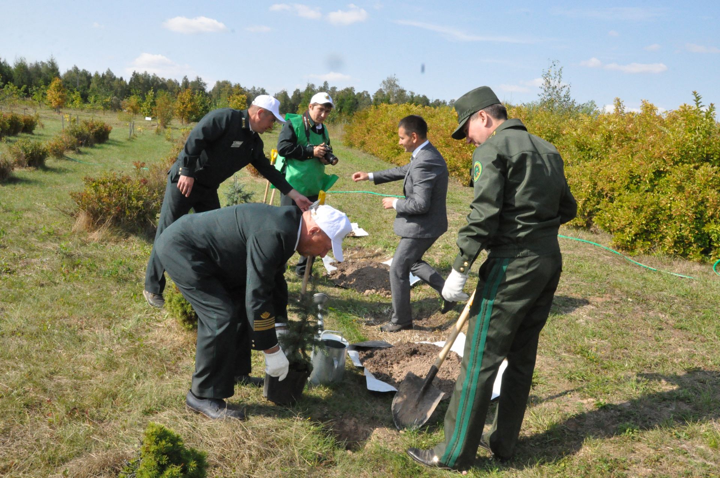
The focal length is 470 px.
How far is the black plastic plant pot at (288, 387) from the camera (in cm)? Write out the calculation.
Edge pixels: (263, 383), (305, 383)
Actual size ≈ 27.3 cm
Size in the image = 305 - 263 = 42 px
Distance from the camera = focal length * actual size / size in the image = 470 * 27.3 / 42 = 305.5 cm
